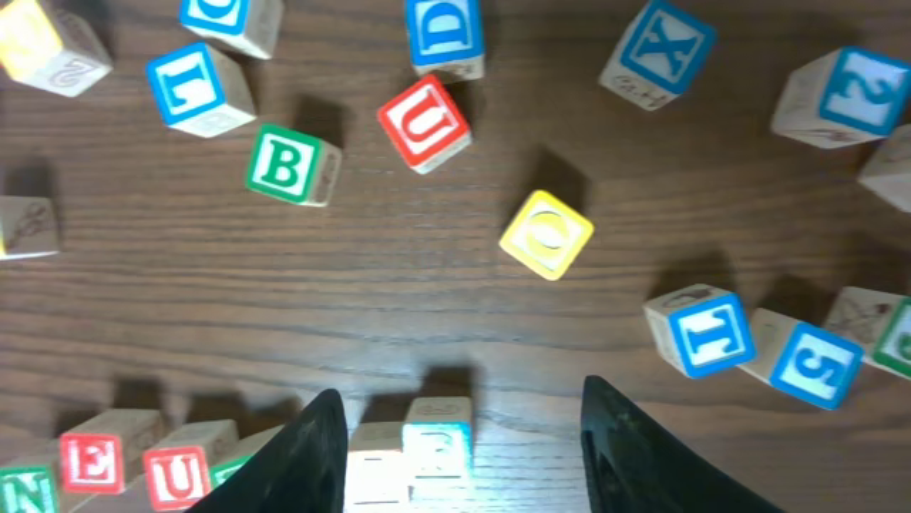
To touch the yellow-faced cube at <548, 232> and then the blue-edged block at <861, 104>, should the gripper travel to the right or left?
=> Right
Which is nearer to bumping into the top border of the picture: the blue-printed cube at <665, 44> or the green block at <26, 482>?
=> The blue-printed cube
To get the green block at <26, 482> out of the picture by the longest sideways route, do I slide it left or right?
=> Right
Suppose the yellow-faced cube at <548, 232> leans over sideways onto the yellow block at <30, 40>. Which side of the yellow-faced cube at <548, 232> should be propped, left or right, camera's view?
=> Left
Does dragging the blue-printed cube at <665, 44> rightward take it away from the middle of the image?
=> Yes
With the gripper at the image centre, which of its sides is more likely to bump the yellow block at <30, 40>, right or left?
=> Left
